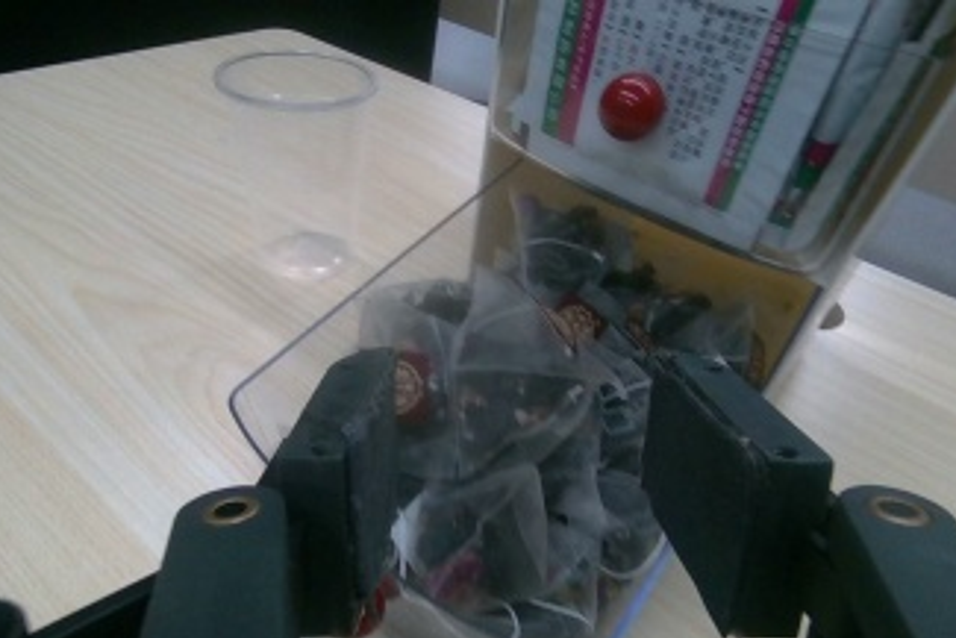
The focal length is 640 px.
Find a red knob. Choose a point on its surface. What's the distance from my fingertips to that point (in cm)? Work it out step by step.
Where the fingertips would meet: pixel (513, 401), depth ~ 11.2 cm
Red knob: pixel (630, 101), depth ~ 16.7 cm
Forward = object depth - fingertip depth = 16.7 - 11.2 = 5.5 cm
Right of the fingertips ~ 3.5 cm
Down from the fingertips ~ -7.5 cm
Distance = sqrt(forward**2 + right**2 + down**2) = sqrt(5.5**2 + 3.5**2 + (-7.5)**2) = 9.9 cm
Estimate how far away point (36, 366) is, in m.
0.26
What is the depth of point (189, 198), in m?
0.37
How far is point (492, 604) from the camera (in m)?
0.17
